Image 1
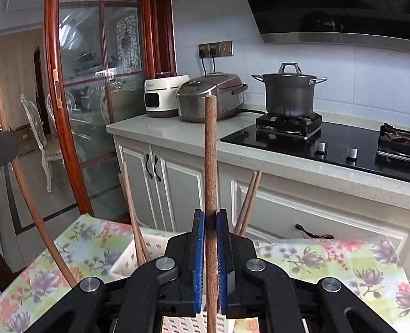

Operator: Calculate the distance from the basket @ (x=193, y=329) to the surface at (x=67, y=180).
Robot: About 284.8 centimetres, straight-line.
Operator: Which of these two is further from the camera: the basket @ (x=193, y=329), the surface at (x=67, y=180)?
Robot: The surface at (x=67, y=180) sits farther back.
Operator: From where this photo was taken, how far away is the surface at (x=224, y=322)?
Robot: 24.4 centimetres.
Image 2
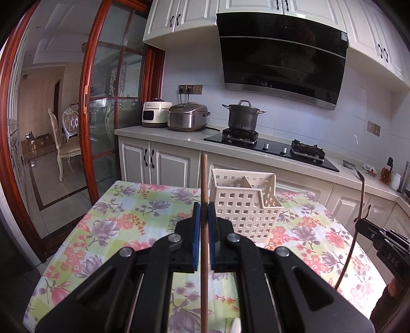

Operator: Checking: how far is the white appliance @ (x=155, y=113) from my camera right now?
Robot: 117.1 centimetres, roughly.
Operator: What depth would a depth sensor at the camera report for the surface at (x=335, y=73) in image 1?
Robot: Close to 92.9 centimetres.
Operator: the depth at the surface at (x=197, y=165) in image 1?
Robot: Close to 90.0 centimetres.
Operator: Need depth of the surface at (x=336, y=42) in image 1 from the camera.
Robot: 79.8 centimetres, roughly.
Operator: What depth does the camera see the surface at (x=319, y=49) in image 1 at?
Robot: Roughly 93.3 centimetres from the viewpoint.
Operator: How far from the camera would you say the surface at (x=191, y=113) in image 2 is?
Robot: Somewhere near 106.5 centimetres.
